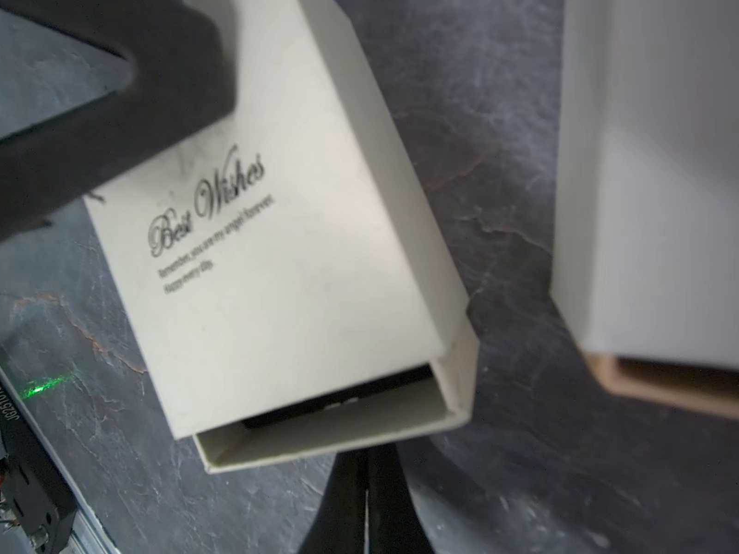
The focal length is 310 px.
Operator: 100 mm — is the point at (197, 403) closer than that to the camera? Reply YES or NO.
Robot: YES
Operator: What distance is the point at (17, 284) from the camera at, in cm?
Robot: 19.3 cm
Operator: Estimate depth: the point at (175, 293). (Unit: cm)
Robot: 8.0 cm
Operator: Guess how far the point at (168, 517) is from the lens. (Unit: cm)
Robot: 16.1 cm
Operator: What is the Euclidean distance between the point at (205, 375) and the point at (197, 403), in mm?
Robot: 9 mm
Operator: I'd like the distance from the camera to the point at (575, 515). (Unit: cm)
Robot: 8.1 cm
